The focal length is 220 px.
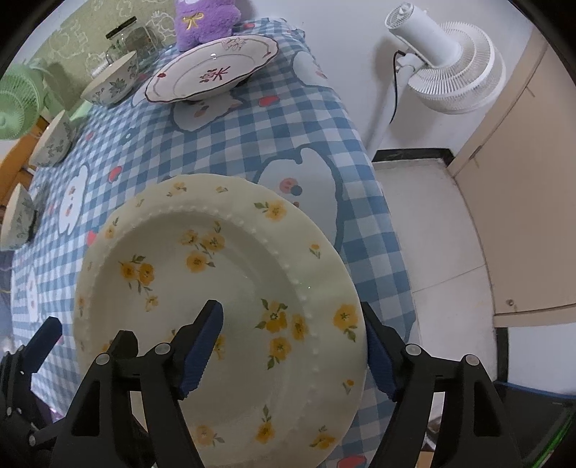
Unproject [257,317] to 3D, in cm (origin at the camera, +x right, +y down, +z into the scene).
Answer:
(-1.6, 4.0, 12.0)

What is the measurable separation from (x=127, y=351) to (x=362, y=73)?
0.77 metres

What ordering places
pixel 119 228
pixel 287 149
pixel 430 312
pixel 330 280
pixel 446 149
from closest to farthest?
pixel 330 280
pixel 119 228
pixel 287 149
pixel 430 312
pixel 446 149

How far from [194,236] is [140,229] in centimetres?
4.0

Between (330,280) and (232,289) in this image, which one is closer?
(330,280)

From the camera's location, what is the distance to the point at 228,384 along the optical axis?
0.372 ft

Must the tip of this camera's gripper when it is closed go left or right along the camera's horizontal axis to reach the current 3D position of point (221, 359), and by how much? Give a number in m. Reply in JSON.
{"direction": "left", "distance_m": 0.041}

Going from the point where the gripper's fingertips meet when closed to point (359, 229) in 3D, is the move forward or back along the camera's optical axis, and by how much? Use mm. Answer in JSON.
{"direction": "forward", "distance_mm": 20}

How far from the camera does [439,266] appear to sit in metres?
0.83

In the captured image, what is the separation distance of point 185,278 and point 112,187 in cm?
16.7

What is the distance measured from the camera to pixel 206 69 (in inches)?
8.80

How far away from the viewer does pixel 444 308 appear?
78.3 cm

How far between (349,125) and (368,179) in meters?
0.06

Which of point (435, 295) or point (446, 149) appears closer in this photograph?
point (435, 295)

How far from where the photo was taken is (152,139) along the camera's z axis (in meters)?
0.20

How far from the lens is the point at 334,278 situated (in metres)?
0.10

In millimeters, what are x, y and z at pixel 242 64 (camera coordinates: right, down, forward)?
(-58, -242, 216)

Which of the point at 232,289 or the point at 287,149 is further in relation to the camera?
the point at 287,149

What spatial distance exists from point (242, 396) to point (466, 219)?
1.25m

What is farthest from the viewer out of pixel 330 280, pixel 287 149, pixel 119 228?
pixel 287 149

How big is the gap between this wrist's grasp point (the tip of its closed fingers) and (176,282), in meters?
0.07

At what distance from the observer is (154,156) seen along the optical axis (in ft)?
0.62

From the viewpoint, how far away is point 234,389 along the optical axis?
111 millimetres

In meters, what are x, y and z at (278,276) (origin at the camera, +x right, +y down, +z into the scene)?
(-0.004, 0.014, 0.108)

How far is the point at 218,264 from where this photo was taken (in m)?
0.13

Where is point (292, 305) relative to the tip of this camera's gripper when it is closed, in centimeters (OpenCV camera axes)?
(0.2, -0.8, -2.5)

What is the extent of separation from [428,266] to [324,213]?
3.029 feet
